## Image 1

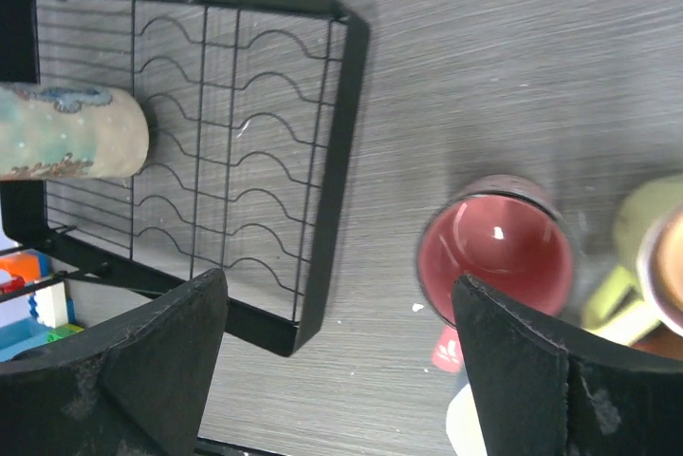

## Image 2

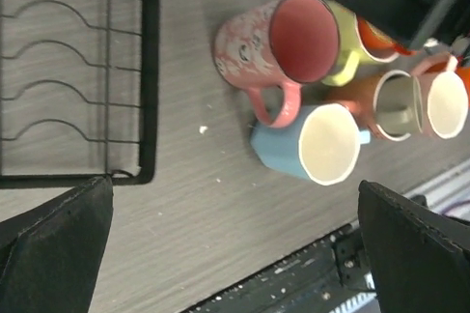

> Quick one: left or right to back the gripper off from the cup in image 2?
left
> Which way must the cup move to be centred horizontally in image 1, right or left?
right
